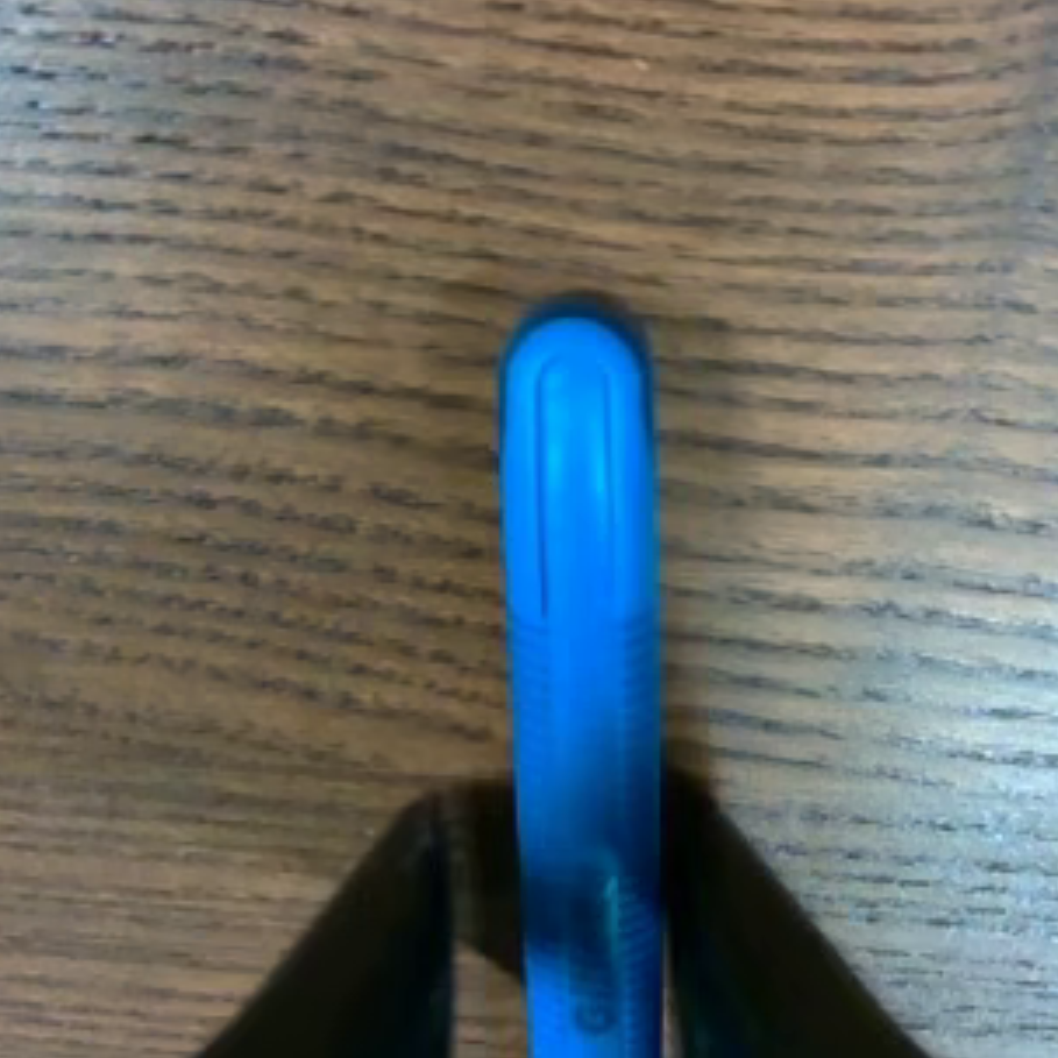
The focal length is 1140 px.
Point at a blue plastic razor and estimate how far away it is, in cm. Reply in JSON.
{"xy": [577, 466], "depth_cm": 7.7}
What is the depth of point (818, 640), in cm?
8.9
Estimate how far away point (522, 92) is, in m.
0.075
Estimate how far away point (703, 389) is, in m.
0.082
